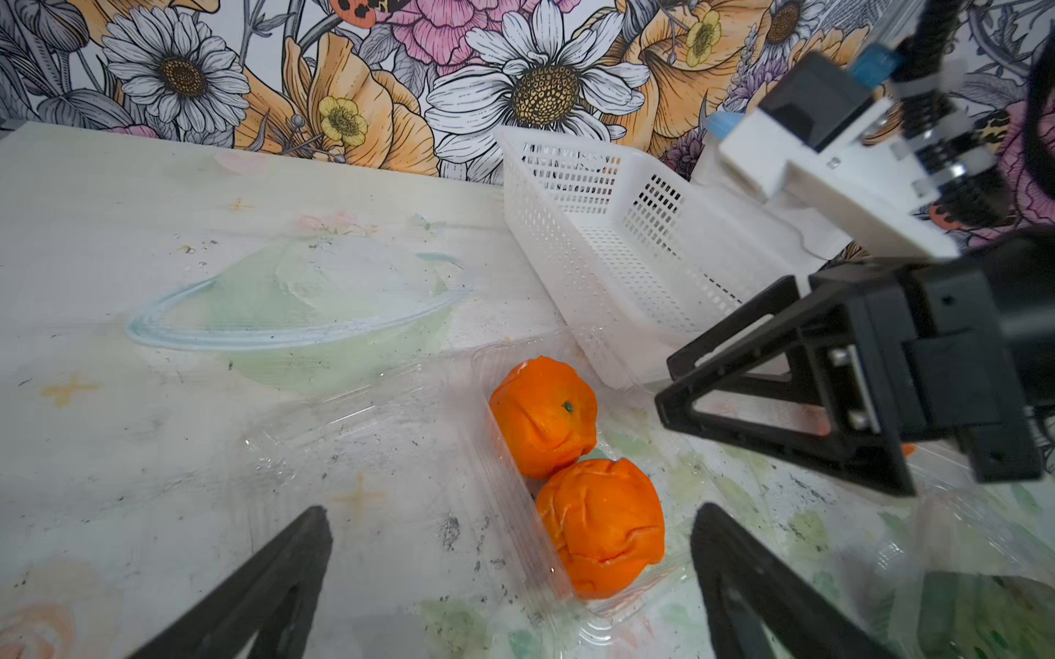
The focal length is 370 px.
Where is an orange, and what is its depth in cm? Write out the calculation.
Position in the image: (599, 502)
Opposite edges: (556, 547), (658, 499)
Span in pixels = √((658 − 556)² + (547 − 499)²) = 113 px
Actual span ≈ 6.0 cm
Distance = focal length × actual span ÷ span in pixels = 370 × 6.0 ÷ 113 = 19.6 cm
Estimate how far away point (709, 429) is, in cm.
16.5
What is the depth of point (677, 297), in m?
0.464
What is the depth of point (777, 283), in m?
0.190
